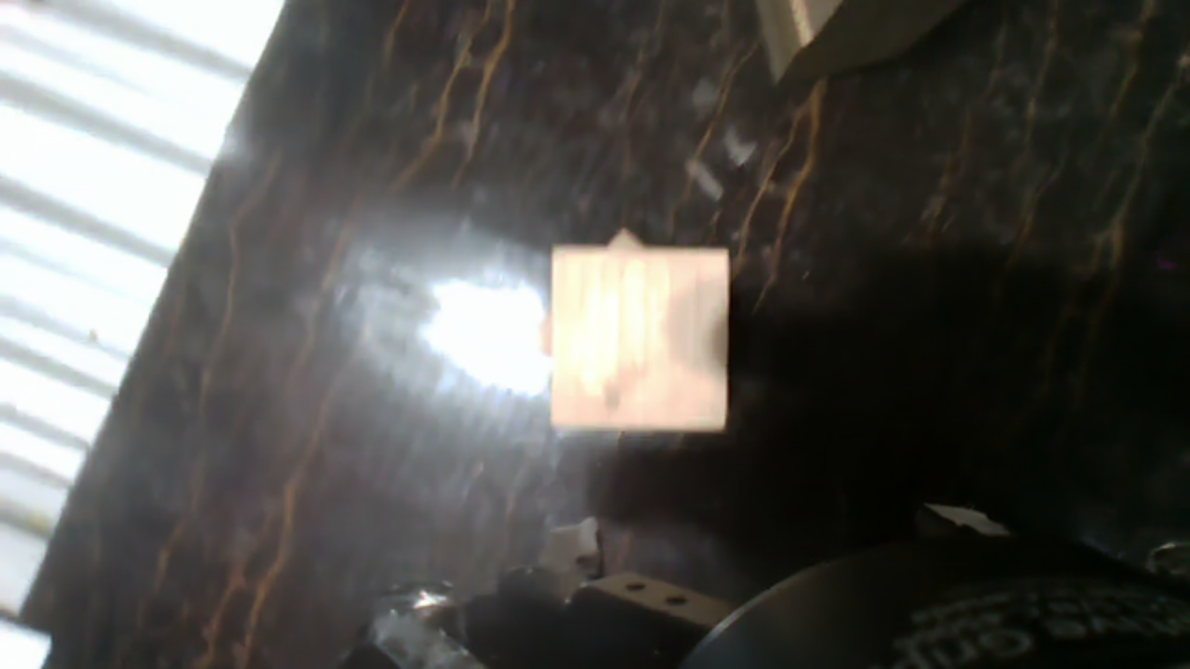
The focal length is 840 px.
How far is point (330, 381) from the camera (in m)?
0.377
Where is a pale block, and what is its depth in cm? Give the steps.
Position in the image: (638, 337)
Edge pixels: (637, 430), (640, 246)
Apparent size = sqrt((640 - 637)**2 + (430 - 246)**2) = 184 px
Physical size ~ 5.0 cm
Distance = focal length * physical size / apparent size = 840 * 5.0 / 184 = 22.8 cm
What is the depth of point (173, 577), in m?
0.375
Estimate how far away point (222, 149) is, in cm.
37.8
